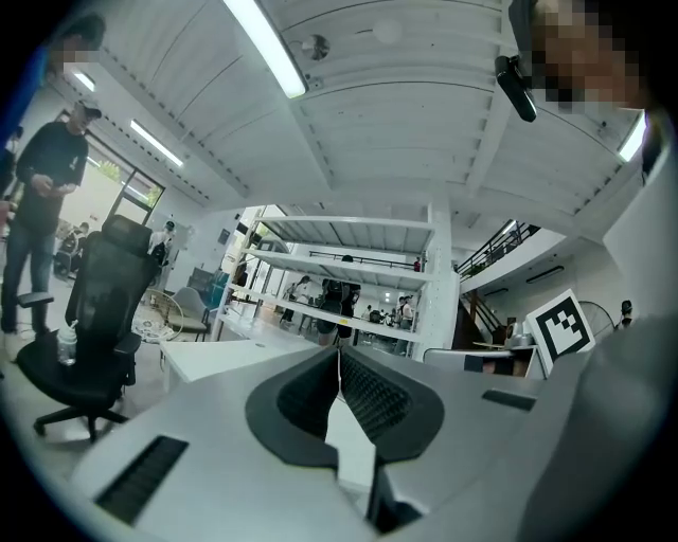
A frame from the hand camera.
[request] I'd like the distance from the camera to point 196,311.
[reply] approx. 1.7 meters
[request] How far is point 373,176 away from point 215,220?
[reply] approx. 5.0 meters
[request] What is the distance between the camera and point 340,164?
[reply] approx. 2.1 meters
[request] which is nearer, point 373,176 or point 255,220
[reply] point 255,220
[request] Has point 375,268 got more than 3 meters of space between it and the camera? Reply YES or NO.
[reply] NO
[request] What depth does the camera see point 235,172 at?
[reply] approx. 2.6 meters
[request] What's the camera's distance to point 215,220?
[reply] approx. 4.3 meters
